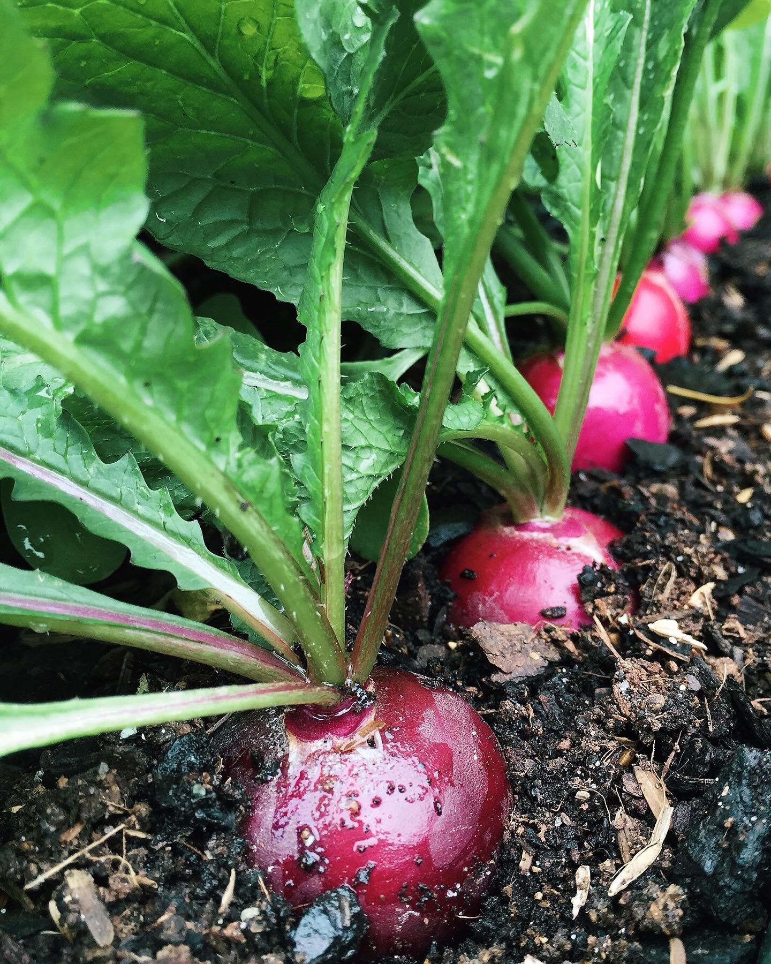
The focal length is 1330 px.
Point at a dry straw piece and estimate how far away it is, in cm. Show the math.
Pixel: (643, 854)
Edges: (612, 896), (674, 808)
Span in the image = sqrt((674 - 612)**2 + (896 - 808)**2) = 108 px
Real span ~ 1.5 cm
Distance = focal length * real span / span in the image = 1330 * 1.5 / 108 = 18.5 cm
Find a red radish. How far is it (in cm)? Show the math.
Pixel: (382, 808)
Edges: (239, 756), (493, 850)
Span in the image = sqrt((493 - 239)**2 + (850 - 756)**2) = 271 px
Real span ~ 3.6 cm
Distance = focal length * real span / span in the image = 1330 * 3.6 / 271 = 17.7 cm
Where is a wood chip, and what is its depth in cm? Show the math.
Pixel: (72, 858)
Edges: (24, 889), (126, 823)
Span in the image = sqrt((126 - 24)**2 + (889 - 823)**2) = 121 px
Real span ~ 1.6 cm
Distance = focal length * real span / span in the image = 1330 * 1.6 / 121 = 17.6 cm
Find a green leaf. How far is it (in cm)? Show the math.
Pixel: (327, 313)
Edges: (341, 641), (356, 9)
Span in the image = sqrt((356 - 341)**2 + (641 - 9)**2) = 632 px
Real span ~ 8.3 cm
Distance = focal length * real span / span in the image = 1330 * 8.3 / 632 = 17.5 cm
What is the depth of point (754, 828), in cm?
17.7
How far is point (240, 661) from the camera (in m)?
0.178
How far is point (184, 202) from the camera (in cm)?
20.4
